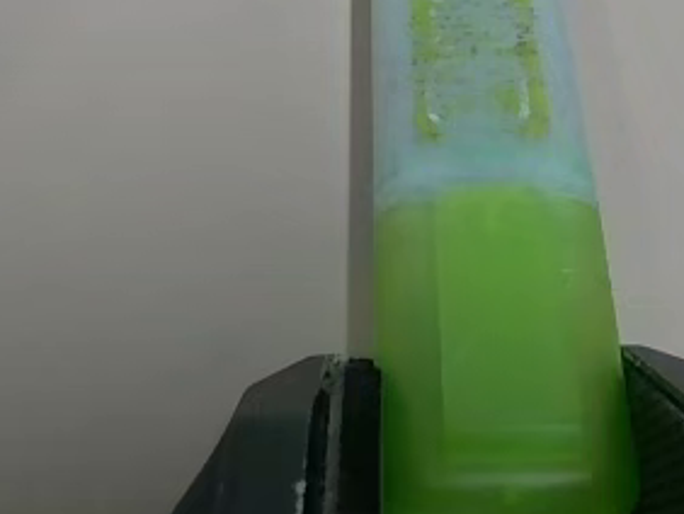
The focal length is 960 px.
Input: Range to the lime-green highlighter at pixel (486, 253)? Measure in millimeters.
Output: About 92 millimetres.
Input: Let me know the depth of the surface at (411, 120). Measure in millimeters.
Output: About 102 millimetres.
Input: Please report the distance between the lens and the surface at (226, 146). Measure in millimeters.
Output: About 125 millimetres.
Input: From the camera's viewpoint, is the surface at (386, 100) closer in than the surface at (83, 78)?
Output: Yep.
Input: Depth comparison between the surface at (66, 117) and the surface at (71, 447): which is farther?
Output: The surface at (66, 117).
